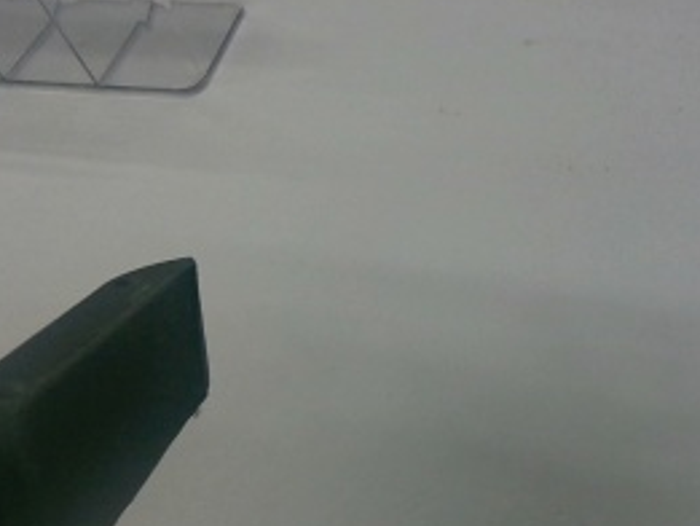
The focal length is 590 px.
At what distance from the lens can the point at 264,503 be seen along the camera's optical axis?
5.81 inches

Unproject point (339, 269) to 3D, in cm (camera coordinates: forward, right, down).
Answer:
(18.0, -0.3, 0.2)

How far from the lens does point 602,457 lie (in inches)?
5.45

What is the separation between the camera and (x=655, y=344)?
150mm

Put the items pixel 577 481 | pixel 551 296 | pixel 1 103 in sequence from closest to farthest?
pixel 577 481 < pixel 551 296 < pixel 1 103

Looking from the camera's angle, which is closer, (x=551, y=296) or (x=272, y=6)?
(x=551, y=296)

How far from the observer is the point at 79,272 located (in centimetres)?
19.6

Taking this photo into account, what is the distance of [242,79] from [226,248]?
0.266ft

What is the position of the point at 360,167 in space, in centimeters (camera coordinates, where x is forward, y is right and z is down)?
(20.1, 0.4, -3.3)

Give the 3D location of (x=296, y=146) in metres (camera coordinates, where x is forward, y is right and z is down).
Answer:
(0.212, -0.018, -0.042)

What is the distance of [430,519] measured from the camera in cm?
13.9

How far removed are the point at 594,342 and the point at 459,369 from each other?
0.038 m

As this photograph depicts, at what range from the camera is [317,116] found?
0.715 ft

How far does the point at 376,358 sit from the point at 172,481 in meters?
0.059

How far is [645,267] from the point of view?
0.536ft

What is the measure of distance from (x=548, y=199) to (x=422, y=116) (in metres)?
0.058

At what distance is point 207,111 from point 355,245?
0.288 ft

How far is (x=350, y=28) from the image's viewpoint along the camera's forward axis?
24.4 cm

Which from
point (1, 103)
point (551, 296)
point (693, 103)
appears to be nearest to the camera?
point (551, 296)

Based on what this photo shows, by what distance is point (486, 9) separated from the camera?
239 mm

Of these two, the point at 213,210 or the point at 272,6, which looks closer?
the point at 213,210

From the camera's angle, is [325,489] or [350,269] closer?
[325,489]

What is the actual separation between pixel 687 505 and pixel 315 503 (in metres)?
0.089
